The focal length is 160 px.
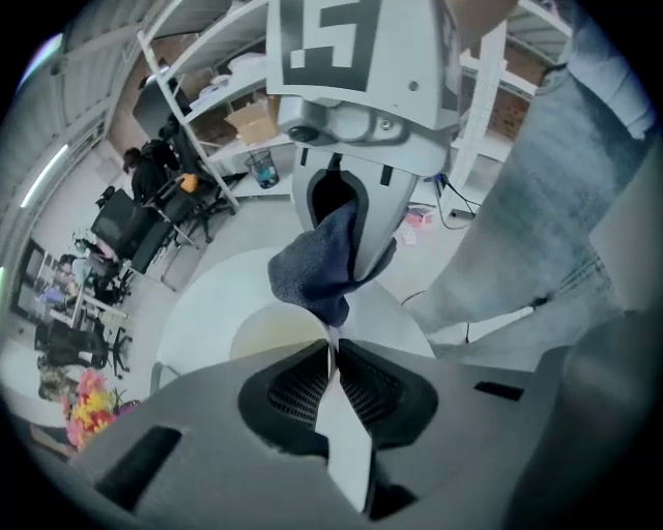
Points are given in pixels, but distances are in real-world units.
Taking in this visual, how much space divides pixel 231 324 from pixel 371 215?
0.764ft

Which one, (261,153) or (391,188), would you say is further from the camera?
(261,153)

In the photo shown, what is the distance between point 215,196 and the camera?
145.3 centimetres

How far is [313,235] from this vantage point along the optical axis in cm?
10.8

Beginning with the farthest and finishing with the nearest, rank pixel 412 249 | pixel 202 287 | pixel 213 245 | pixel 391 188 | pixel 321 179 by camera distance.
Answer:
pixel 213 245 > pixel 412 249 > pixel 202 287 > pixel 321 179 > pixel 391 188

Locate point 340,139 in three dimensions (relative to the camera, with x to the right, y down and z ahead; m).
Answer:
(0.005, -0.065, 0.067)

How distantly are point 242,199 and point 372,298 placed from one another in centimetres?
186.1

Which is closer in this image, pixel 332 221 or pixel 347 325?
pixel 332 221

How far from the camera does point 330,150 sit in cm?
8.7

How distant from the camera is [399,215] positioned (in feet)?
0.291

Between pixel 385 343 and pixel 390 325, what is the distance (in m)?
0.021

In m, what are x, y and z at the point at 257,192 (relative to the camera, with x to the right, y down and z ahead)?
(-0.692, -0.688, 1.311)

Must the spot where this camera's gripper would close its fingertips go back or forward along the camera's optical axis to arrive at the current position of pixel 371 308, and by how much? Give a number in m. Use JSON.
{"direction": "forward", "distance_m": 0.071}

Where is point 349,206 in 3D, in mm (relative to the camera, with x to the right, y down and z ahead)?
(14, -44, 112)

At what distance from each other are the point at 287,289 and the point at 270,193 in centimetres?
139.7

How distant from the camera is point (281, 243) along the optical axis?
1.125m

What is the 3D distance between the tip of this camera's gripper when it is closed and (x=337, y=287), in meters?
0.038

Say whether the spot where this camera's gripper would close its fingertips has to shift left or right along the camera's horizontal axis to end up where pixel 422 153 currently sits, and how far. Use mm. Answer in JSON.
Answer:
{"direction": "right", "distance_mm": 35}

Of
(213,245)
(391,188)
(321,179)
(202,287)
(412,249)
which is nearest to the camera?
(391,188)

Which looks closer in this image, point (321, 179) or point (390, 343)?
point (321, 179)

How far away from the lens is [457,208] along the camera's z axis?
973 mm

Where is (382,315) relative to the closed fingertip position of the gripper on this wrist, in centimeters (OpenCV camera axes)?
(5.3, 0.6, 6.5)

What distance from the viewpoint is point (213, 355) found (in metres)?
0.178

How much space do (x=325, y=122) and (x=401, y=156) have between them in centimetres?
4.3

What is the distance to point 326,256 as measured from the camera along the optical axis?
0.104 metres

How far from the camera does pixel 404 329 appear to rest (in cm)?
16.2

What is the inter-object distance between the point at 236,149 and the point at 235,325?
1274 millimetres
